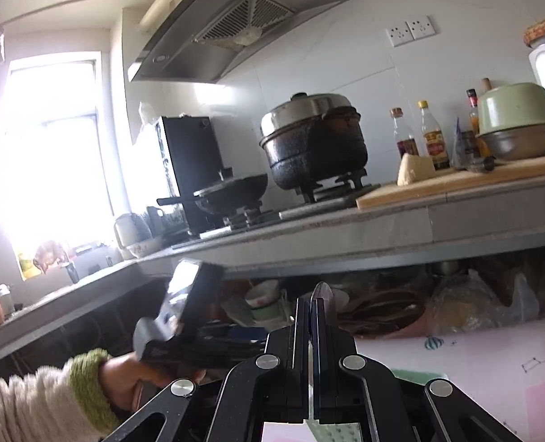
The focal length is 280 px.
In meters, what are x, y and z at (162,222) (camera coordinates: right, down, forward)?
(-0.668, -0.002, 1.573)

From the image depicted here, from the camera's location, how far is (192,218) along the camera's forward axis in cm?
121.3

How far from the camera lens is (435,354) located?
39.5 cm

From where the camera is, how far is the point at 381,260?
0.463 meters

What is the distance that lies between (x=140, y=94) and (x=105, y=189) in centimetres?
66.8

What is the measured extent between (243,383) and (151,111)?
1.712 meters

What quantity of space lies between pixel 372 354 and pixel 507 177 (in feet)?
1.357

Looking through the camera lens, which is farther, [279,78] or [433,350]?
[279,78]

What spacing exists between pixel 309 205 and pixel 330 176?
0.095 m

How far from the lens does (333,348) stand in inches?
3.37

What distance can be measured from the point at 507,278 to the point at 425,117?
54.5cm

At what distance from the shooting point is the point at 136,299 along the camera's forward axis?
50.66 inches

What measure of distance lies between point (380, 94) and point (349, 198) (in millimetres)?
518

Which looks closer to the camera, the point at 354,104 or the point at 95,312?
the point at 354,104

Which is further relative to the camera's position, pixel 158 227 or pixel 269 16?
pixel 158 227

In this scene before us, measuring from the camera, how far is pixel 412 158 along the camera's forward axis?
473mm

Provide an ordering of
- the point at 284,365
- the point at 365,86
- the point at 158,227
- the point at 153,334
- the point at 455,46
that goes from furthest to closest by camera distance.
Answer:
the point at 158,227
the point at 365,86
the point at 455,46
the point at 153,334
the point at 284,365

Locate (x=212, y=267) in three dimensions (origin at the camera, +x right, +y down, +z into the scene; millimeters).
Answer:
(-58, 43, 255)

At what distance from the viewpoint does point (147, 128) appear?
4.295 ft

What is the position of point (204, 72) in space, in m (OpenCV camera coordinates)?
(-0.366, -0.747, 1.226)

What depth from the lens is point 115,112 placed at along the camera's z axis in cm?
159.0

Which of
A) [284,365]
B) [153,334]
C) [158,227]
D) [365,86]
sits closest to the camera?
[284,365]

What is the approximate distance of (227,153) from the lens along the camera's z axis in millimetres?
1418
